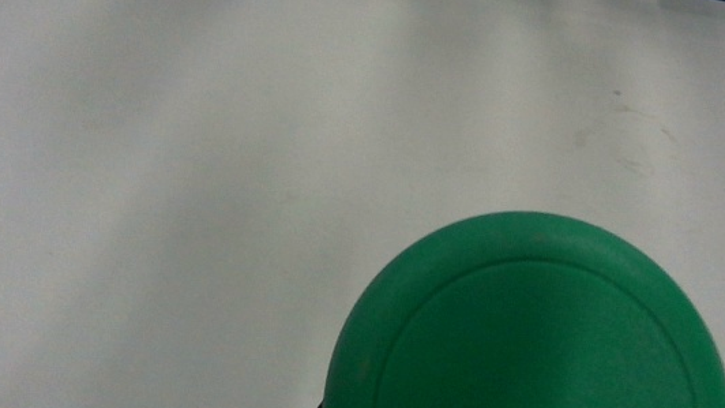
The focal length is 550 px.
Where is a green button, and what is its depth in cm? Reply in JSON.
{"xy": [529, 370], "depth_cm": 6.8}
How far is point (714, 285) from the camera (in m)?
0.323
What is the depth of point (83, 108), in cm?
35.0
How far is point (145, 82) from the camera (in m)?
0.372
